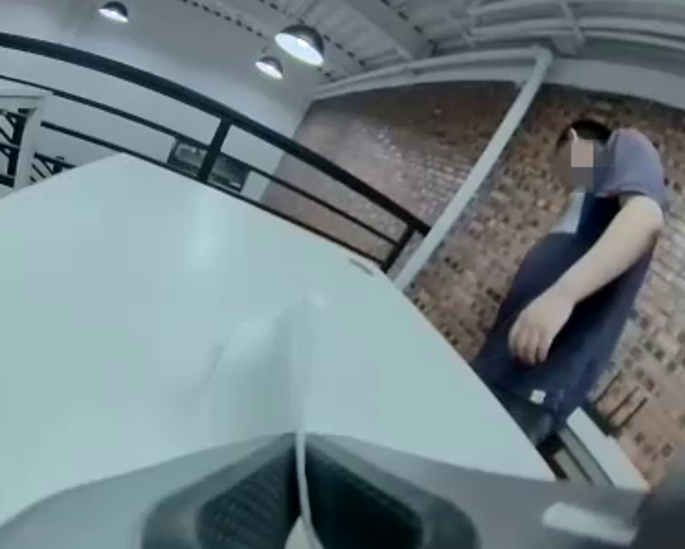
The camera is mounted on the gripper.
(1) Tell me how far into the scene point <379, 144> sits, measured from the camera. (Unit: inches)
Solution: 106.3 in
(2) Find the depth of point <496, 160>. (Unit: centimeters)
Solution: 159.8 cm
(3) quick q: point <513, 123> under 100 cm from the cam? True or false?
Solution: False
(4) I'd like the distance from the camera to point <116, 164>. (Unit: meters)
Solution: 0.312 m
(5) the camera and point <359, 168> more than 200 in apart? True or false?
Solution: False
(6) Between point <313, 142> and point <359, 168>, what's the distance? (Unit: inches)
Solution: 61.1 in
